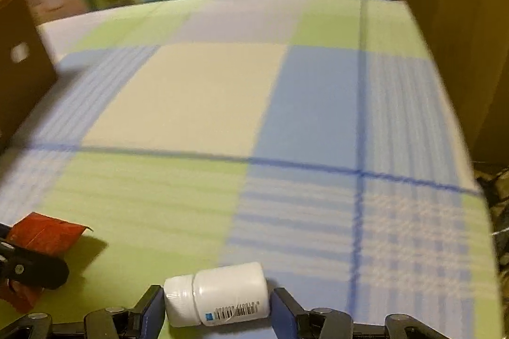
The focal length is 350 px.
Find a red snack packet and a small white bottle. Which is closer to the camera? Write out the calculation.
Red snack packet: pixel (52, 237), depth ≈ 18.7 cm
Small white bottle: pixel (232, 293), depth ≈ 13.5 cm
Depths: 13.5 < 18.7
Answer: small white bottle
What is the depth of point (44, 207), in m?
0.243
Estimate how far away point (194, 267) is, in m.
0.195
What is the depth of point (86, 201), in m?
0.240
